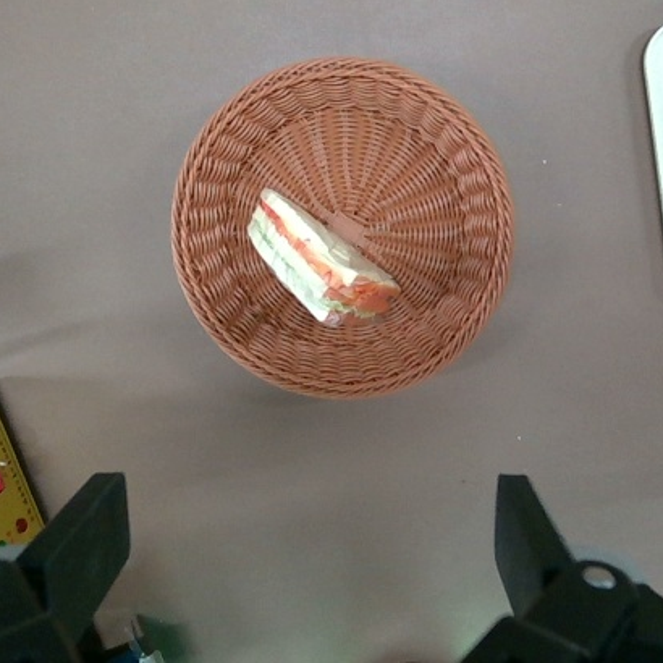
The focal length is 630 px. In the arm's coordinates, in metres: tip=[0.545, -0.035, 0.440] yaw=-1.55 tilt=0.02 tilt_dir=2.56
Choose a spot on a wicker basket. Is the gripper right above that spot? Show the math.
Wicker basket: at (361, 141)
Where the gripper would land: (348, 278)
Error right in the image ≈ 0.010 m
Error up in the image ≈ 0.106 m
Image right, in the arm's axes = (cos(yaw), sin(yaw)) = (cos(-1.55), sin(-1.55)) = (0.021, -1.000)
Image up, in the arm's axes = (-sin(yaw), cos(yaw)) = (1.000, 0.021)
Move = error right · image right + error up · image up = 0.010 · (0.021, -1.000) + 0.106 · (1.000, 0.021) = (0.106, -0.008) m
New position = tip + move = (0.545, -0.035) + (0.106, -0.008) = (0.651, -0.043) m
Length of the move = √(0.106² + (-0.008)²) = 0.106 m
Lined up (within 0.02 m)? 0.106 ≥ 0.02, so no
